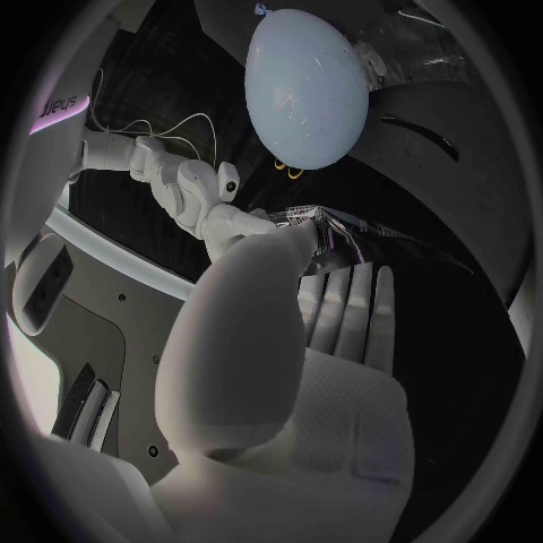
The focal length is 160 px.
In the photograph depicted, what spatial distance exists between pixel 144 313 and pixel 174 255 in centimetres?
57.3

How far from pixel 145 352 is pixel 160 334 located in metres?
0.202

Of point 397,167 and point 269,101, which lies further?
point 397,167

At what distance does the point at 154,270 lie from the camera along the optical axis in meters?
1.351

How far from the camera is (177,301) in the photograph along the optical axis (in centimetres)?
142.4

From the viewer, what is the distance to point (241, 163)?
39.96 inches

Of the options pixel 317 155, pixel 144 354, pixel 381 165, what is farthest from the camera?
pixel 144 354

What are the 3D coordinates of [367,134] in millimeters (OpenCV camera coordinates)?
(191, -228, 230)

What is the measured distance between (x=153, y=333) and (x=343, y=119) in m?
1.620

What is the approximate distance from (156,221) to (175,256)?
1.241 feet

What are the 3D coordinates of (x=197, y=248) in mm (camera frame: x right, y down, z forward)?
(-772, -199, 1433)

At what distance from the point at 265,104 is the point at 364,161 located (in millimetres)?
304

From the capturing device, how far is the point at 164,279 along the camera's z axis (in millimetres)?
1409

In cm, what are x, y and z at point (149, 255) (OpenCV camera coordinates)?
(-132.2, -15.2, 132.2)

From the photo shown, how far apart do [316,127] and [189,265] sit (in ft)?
5.585

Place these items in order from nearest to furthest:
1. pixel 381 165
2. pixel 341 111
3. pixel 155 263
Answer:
1. pixel 341 111
2. pixel 381 165
3. pixel 155 263

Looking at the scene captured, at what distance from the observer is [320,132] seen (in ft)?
0.474

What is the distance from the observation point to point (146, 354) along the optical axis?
964 millimetres

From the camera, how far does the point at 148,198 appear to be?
979 millimetres

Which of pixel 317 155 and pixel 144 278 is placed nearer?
pixel 317 155

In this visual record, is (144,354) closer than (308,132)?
No

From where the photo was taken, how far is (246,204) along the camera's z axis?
124.1cm

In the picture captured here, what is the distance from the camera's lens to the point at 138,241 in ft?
3.901
